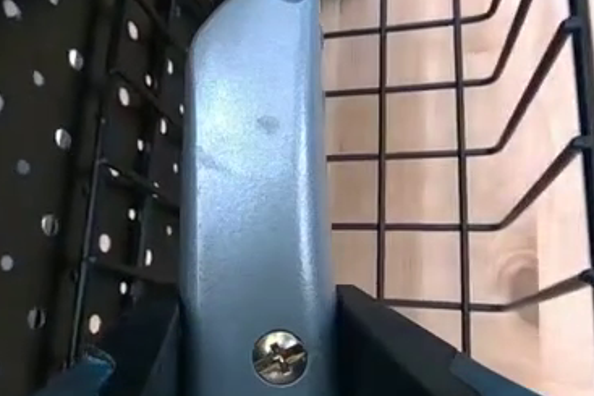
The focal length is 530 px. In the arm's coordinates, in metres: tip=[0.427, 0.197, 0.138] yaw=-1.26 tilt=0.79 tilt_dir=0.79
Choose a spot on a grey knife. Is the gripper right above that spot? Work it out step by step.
Grey knife: pixel (245, 230)
Going straight down, the gripper lands at: (268, 309)
Gap right in the image ≈ 0.008 m (as if seen from straight overhead; perspective puts the point's pixel left of the landing spot)
Gap up in the image ≈ 0.007 m
Image right, in the arm's axes = (cos(yaw), sin(yaw)) = (cos(-1.26), sin(-1.26)) = (0.306, -0.952)
Image up, in the arm's axes = (-sin(yaw), cos(yaw)) = (0.952, 0.306)
Move = gap right × image right + gap up × image up = 0.008 × (0.306, -0.952) + 0.007 × (0.952, 0.306) = (0.009, -0.005) m
New position = tip + move = (0.427, 0.197) + (0.009, -0.005) = (0.436, 0.192) m
Length of the move = √(0.009² + (-0.005)²) = 0.010 m
Lined up (within 0.02 m)? 0.010 < 0.02, so yes
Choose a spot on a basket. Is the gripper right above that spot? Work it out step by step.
Basket: pixel (475, 165)
Going straight down, the gripper lands at: (268, 309)
Gap right in the image ≈ 0.049 m
Gap up in the image ≈ 0.079 m
Image right, in the arm's axes = (cos(yaw), sin(yaw)) = (cos(-1.26), sin(-1.26)) = (0.306, -0.952)
Image up, in the arm's axes = (-sin(yaw), cos(yaw)) = (0.952, 0.306)
Move = gap right × image right + gap up × image up = 0.049 × (0.306, -0.952) + 0.079 × (0.952, 0.306) = (0.090, -0.022) m
New position = tip + move = (0.427, 0.197) + (0.090, -0.022) = (0.517, 0.175) m
Length of the move = √(0.090² + (-0.022)²) = 0.093 m
Lined up (within 0.02 m)? 0.093 ≥ 0.02, so no
